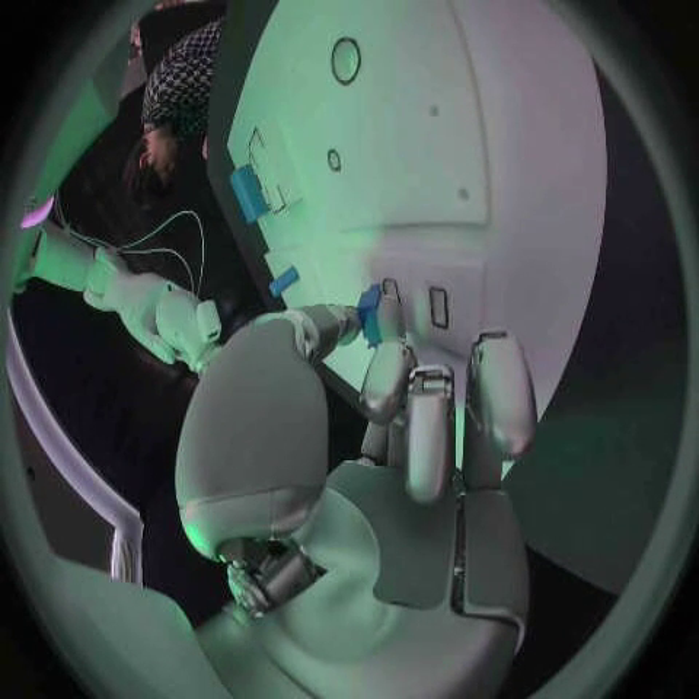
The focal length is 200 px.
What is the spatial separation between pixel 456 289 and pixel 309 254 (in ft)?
0.522

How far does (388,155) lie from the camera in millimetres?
80

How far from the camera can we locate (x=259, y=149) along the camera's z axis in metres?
0.134

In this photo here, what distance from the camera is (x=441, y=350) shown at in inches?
5.21

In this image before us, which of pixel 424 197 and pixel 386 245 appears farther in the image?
pixel 386 245

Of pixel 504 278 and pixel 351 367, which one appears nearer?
pixel 504 278

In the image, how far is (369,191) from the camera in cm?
10.2

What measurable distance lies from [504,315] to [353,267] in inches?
4.56

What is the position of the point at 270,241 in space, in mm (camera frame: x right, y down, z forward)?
(-133, -142, 285)

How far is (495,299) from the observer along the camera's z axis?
85 mm

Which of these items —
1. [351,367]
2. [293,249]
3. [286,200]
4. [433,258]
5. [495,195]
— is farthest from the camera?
[351,367]

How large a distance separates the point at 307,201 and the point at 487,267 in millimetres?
151

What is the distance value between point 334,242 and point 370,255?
0.043 meters

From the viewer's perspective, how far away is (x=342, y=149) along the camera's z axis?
9.6 centimetres

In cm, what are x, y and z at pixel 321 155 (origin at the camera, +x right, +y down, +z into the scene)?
(-2.2, -10.9, 11.0)

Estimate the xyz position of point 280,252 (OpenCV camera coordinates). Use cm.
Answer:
(-10.3, -11.2, 25.8)

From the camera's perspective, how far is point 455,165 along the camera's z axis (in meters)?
0.062

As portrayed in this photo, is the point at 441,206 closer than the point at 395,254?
Yes

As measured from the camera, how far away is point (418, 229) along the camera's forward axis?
9.9 cm

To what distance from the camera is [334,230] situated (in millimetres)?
153

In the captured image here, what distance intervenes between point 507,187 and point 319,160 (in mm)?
119

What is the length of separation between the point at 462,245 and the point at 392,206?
0.135 ft

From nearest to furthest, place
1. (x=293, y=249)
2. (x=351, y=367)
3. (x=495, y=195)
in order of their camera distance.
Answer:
1. (x=495, y=195)
2. (x=293, y=249)
3. (x=351, y=367)
